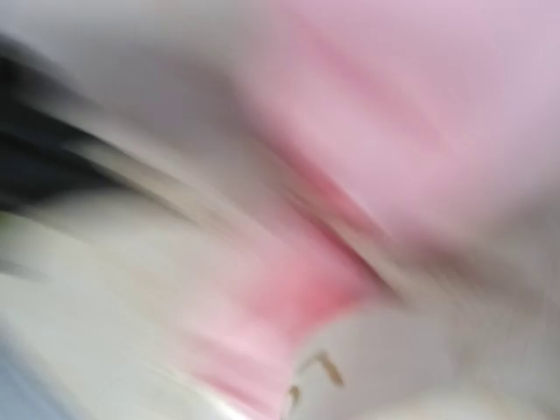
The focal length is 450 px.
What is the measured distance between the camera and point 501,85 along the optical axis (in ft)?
0.665

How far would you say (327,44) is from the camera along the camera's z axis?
0.272 metres

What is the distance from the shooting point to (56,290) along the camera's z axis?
39.4cm

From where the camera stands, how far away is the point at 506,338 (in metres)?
0.232

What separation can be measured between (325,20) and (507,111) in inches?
5.08

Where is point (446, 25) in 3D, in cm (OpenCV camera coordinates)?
(9.1, -9.9, 21.9)

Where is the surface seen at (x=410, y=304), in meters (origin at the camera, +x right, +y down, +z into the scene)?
(0.082, 0.057, 0.260)

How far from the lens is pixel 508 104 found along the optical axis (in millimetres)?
203

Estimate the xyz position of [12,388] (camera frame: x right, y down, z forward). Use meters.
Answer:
(-0.270, 0.183, 0.401)

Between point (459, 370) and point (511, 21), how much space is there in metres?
0.187

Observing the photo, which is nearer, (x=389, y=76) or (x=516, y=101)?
(x=516, y=101)

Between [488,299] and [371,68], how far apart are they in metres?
0.153

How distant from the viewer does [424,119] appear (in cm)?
23.5

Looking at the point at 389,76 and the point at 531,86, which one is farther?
the point at 389,76

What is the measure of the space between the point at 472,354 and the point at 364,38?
0.197 metres

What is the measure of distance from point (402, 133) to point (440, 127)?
0.022 metres

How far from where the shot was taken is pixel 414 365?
9.54 inches

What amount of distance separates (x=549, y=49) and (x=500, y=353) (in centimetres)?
16.3

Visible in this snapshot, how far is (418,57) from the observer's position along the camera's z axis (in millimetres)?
235

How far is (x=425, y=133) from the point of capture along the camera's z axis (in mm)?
235
